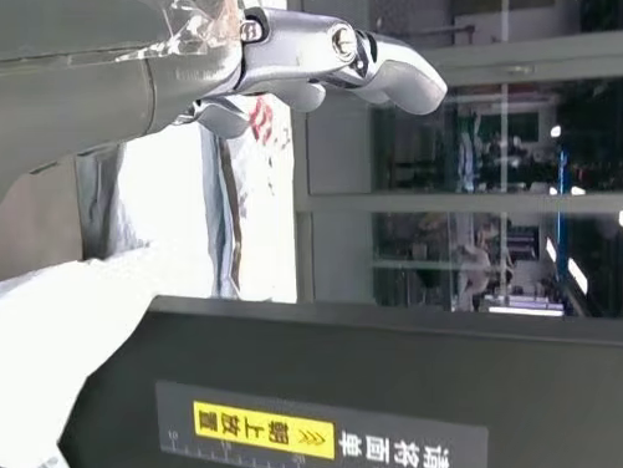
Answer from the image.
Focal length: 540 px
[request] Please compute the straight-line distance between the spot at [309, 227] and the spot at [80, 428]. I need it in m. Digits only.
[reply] 2.497
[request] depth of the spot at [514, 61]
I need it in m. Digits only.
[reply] 2.186
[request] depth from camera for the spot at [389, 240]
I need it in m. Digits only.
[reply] 3.625
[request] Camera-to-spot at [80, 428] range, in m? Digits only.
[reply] 0.382
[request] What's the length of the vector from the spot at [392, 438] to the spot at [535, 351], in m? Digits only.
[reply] 0.092
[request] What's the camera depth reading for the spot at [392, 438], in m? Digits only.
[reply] 0.297
